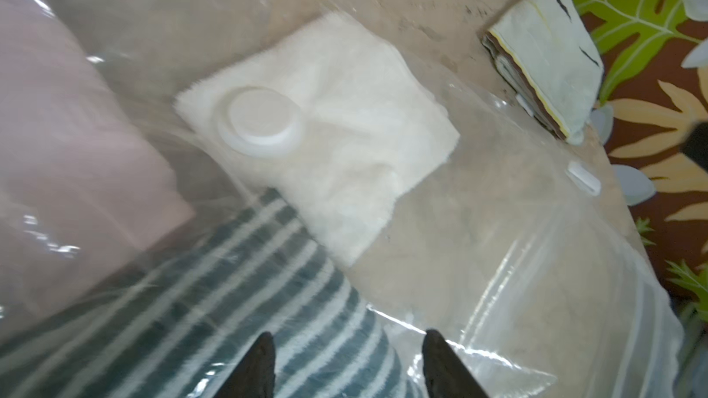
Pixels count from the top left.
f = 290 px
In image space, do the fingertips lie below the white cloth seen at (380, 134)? yes
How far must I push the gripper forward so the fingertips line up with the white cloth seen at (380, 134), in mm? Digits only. 159
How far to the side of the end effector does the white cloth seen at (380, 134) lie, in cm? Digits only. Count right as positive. +2.1
